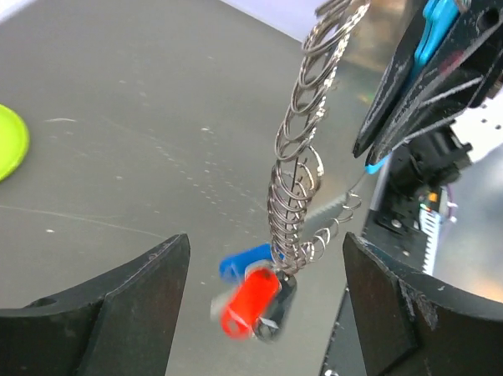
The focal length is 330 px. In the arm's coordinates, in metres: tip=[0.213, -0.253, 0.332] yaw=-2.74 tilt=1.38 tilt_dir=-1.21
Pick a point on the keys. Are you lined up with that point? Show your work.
Keys: pixel (251, 303)
Spot straight below the gripper: (240, 284)
Offset right in the image ≈ 0.007 m
Offset up in the image ≈ -0.012 m
Image right, in the arm's axes = (cos(yaw), sin(yaw)) = (cos(-2.74), sin(-2.74)) = (-0.920, -0.391)
Image up, in the arm's axes = (-sin(yaw), cos(yaw)) = (0.391, -0.920)
Move = offset right × image right + offset up × image up = 0.007 × (-0.920, -0.391) + (-0.012) × (0.391, -0.920) = (-0.011, 0.008) m
Target = tip + move = (0.213, -0.253) + (-0.011, 0.008) = (0.202, -0.245) m
Distance to move = √((-0.011)² + 0.008²) = 0.014 m
Lined up (within 0.02 m)? 0.014 < 0.02, so yes
